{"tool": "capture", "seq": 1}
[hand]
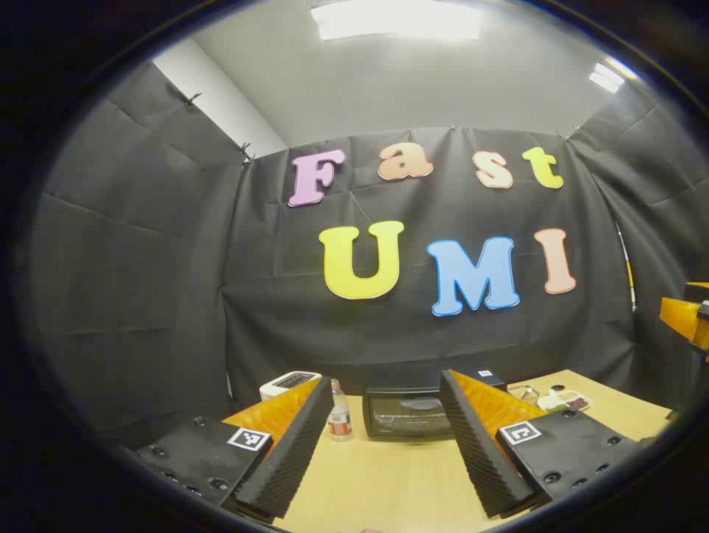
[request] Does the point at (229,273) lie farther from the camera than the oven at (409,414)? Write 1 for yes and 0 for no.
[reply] 1
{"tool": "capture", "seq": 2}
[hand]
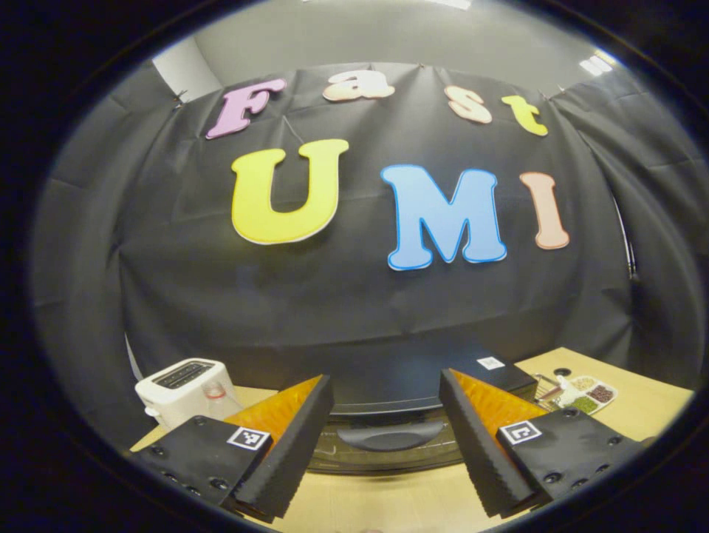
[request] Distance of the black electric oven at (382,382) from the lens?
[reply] Approx. 30.3 cm
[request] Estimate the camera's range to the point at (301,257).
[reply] Approx. 58.9 cm
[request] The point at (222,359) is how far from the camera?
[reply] Approx. 57.0 cm
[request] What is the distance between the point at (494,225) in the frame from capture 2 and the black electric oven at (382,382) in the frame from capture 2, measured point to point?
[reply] Approx. 58.3 cm
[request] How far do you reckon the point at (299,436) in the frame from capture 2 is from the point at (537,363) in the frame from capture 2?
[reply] Approx. 80.7 cm
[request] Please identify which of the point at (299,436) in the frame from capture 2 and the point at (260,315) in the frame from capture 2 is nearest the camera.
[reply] The point at (299,436) in the frame from capture 2
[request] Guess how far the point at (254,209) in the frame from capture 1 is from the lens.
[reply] Approx. 116.1 cm
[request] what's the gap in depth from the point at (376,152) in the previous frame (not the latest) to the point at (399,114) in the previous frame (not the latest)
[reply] Approx. 64.5 cm
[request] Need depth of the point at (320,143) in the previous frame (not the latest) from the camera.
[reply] Approx. 123.2 cm
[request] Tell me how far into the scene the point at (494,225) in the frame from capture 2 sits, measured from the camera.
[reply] Approx. 60.3 cm
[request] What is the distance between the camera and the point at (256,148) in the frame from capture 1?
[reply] Approx. 167.3 cm
